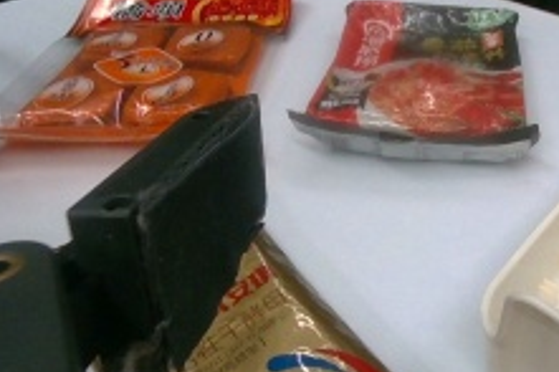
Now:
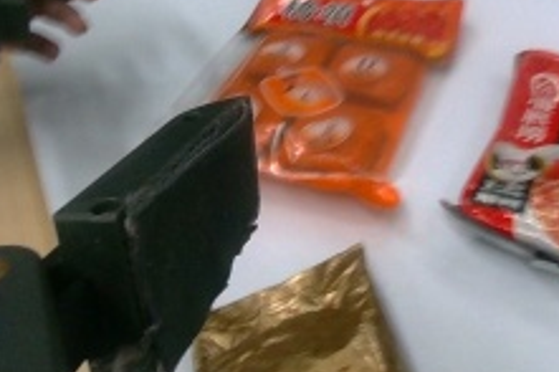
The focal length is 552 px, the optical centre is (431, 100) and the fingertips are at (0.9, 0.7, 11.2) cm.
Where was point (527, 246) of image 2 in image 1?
[372, 132]
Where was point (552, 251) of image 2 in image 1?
[394, 130]
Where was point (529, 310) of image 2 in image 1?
[387, 190]
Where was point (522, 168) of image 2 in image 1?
[361, 82]
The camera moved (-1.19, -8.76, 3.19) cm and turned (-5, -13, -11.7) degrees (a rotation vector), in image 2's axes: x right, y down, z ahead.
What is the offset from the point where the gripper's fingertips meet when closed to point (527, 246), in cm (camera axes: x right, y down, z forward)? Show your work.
Match in image 1: (372, 132)
Lens distortion: small
Without the rotation = (372, 132) rotated by (5, 13, 11.7) degrees = (497, 84)
Parallax in y = 84 − 246 = -162 px
Pixels from centre = 84 − 100 = -16 px
Depth = (focal length × move down − pixels from centre × move ahead) ÷ parallax = (552 × (-8.76) − (-16) × 3.19) ÷ (-162) = (-4835.52 − (-51.04)) ÷ (-162) = -4784.48 ÷ (-162) = 29.5 cm
Right of the camera = (x − centre x) × depth ÷ focal length = (527 − 431) × 29.5 ÷ 552 = 5.1 cm
Down from the camera = (y − centre y) × depth ÷ focal length = (246 − 100) × 29.5 ÷ 552 = 7.8 cm
From the fingertips = (right, down, depth) − fingertips = (5.1, 7.8, 29.5) − (0.9, 0.7, 11.2) = (4.2, 7.1, 18.3) cm
Between the fingers? no
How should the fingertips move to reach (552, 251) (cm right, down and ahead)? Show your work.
Match in image 1: (394, 130)
Lens distortion: small
Without the rotation = (394, 130) rotated by (5, 13, 11.7) degrees = (519, 87)
Parallax in y = 87 − 251 = -164 px
Pixels from centre = 87 − 100 = -13 px
Depth = (focal length × move down − pixels from centre × move ahead) ÷ parallax = (552 × (-8.76) − (-13) × 3.19) ÷ (-164) = (-4835.52 − (-41.47)) ÷ (-164) = -4794.05 ÷ (-164) = 29.2 cm
Right of the camera = (x − centre x) × depth ÷ focal length = (552 − 431) × 29.2 ÷ 552 = 6.4 cm
Down from the camera = (y − centre y) × depth ÷ focal length = (251 − 100) × 29.2 ÷ 552 = 8.0 cm
From the fingertips = (right, down, depth) − fingertips = (6.4, 8.0, 29.2) − (0.9, 0.7, 11.2) = (5.5, 7.3, 18.0) cm
Between the fingers? no
